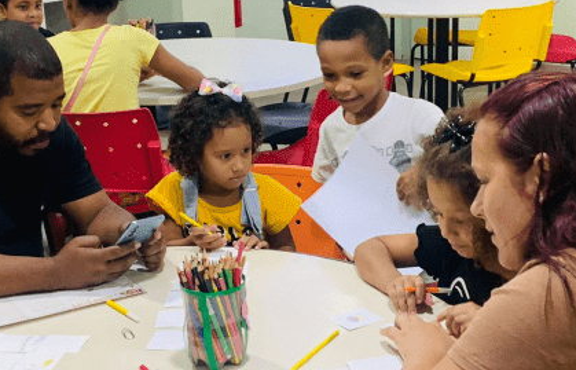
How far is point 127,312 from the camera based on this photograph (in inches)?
73.7

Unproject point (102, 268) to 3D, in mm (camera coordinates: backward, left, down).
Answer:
(-1998, 385, 174)

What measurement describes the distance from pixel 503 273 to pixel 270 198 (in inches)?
35.4

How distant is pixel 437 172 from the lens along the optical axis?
71.5 inches

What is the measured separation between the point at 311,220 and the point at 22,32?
971 millimetres

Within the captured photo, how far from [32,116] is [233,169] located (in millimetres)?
603

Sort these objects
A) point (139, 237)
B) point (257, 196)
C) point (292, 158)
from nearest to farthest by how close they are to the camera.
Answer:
1. point (139, 237)
2. point (257, 196)
3. point (292, 158)

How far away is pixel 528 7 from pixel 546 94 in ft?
12.9

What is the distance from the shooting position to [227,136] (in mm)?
2510

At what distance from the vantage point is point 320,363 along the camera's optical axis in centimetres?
165

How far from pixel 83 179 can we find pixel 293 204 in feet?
1.86

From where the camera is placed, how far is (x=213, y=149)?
2.52 m

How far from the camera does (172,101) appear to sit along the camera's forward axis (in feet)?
11.9

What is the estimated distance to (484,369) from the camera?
3.89 ft

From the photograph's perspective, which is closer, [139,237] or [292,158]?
[139,237]

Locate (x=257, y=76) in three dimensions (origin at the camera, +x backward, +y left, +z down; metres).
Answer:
(-3.84, 0.12, -0.43)

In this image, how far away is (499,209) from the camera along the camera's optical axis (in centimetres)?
131

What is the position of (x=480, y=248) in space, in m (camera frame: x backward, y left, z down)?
(-1.77, -0.36, 0.12)

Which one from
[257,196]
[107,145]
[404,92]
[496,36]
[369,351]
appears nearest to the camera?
[369,351]

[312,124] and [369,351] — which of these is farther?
[312,124]

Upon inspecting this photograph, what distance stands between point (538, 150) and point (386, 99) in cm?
157

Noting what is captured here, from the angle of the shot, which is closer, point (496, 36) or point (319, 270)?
point (319, 270)

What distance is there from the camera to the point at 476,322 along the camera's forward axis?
47.7 inches
